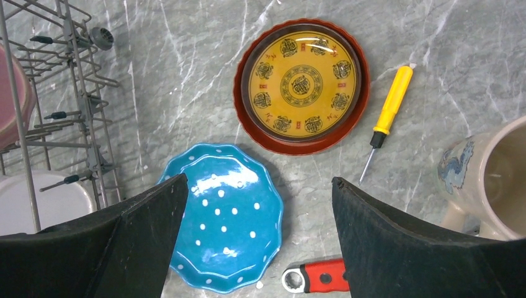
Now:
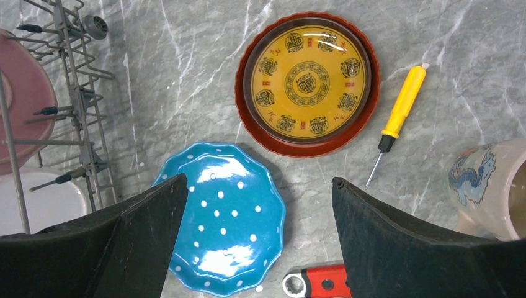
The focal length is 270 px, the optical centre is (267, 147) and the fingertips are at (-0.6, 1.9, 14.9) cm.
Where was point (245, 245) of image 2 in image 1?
[245, 242]
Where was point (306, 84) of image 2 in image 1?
[300, 86]
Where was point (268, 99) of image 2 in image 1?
[265, 101]
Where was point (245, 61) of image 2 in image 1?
[243, 66]
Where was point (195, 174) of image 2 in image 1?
[196, 174]
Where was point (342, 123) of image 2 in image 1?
[335, 122]
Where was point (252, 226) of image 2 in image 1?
[251, 224]
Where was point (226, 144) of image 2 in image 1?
[226, 145]
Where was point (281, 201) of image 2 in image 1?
[279, 198]
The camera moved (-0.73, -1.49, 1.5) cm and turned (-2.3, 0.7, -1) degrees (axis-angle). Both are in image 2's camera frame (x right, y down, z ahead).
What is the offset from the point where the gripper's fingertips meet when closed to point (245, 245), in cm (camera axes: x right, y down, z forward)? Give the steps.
Same point in image 1: (245, 242)
Lens distortion: small
With the camera's turn undone = (245, 242) rotated by (2.3, -0.7, 1) degrees = (240, 230)
Disparity in y = 230 - 245 = -15 px
Pixels from centre = 230 - 147 = 83 px
Depth = (focal length * move down - pixels from centre * move ahead) / disparity = (270 * (-1.49) - 83 * 1.5) / (-15) = (-402.3 - 124.5) / (-15) = -526.8 / (-15) = 35.1 cm
Right of the camera: about -3.0 cm
Down from the camera: about 12.8 cm
From the fingertips = (right, down, depth) - fingertips = (-3.0, 12.8, 35.1) - (-0.6, 1.9, 14.9) = (-2.4, 10.9, 20.2) cm
Between the fingers? no
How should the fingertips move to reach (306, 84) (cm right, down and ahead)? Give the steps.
Same point in image 1: (300, 86)
Lens distortion: small
With the camera's turn undone = (300, 86) rotated by (2.3, -0.7, 1) degrees = (298, 75)
Disparity in y = 75 - 84 = -9 px, too small to triangulate
Depth: about 33.1 cm
Right of the camera = (x - centre x) * depth / focal length = (306 - 267) * 33.1 / 270 = 4.8 cm
Down from the camera = (y - centre y) * depth / focal length = (84 - 147) * 33.1 / 270 = -7.7 cm
From the fingertips = (right, down, depth) - fingertips = (4.8, -7.7, 33.1) - (-0.6, 1.9, 14.9) = (5.4, -9.6, 18.2) cm
Between the fingers? no
